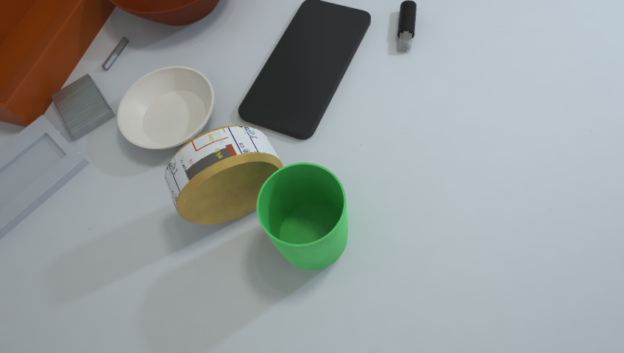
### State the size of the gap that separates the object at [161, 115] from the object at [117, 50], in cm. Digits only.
6.6

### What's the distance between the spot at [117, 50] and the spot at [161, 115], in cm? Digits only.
10.8

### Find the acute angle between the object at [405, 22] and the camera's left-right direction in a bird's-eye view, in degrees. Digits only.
81

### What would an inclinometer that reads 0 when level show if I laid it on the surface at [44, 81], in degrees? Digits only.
90

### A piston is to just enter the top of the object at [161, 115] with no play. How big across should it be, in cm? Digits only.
8.7

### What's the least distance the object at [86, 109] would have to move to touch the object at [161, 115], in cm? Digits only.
2.2

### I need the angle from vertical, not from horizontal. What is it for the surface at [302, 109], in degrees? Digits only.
90

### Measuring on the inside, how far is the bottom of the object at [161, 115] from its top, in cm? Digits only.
1.8

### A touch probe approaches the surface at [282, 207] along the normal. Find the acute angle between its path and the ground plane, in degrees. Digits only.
2

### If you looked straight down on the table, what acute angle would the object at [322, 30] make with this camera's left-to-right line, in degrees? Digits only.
65

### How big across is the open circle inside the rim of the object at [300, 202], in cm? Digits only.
5.7

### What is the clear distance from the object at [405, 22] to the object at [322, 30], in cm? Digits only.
2.8

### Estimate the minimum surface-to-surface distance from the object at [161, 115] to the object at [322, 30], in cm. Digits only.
2.3

